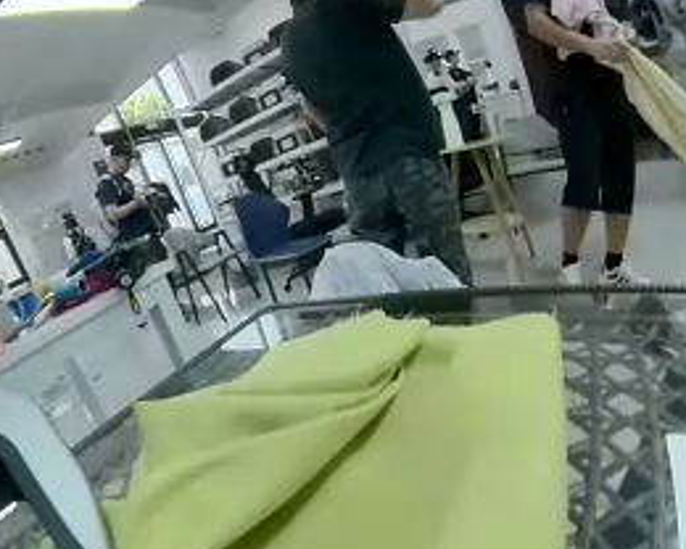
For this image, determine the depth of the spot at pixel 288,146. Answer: 380.1 cm
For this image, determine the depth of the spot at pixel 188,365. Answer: 49.1 cm
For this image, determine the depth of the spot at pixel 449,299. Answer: 50.1 cm
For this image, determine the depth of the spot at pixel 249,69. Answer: 352.0 cm
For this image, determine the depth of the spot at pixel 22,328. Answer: 62.3 cm
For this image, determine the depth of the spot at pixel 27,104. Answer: 344.7 cm
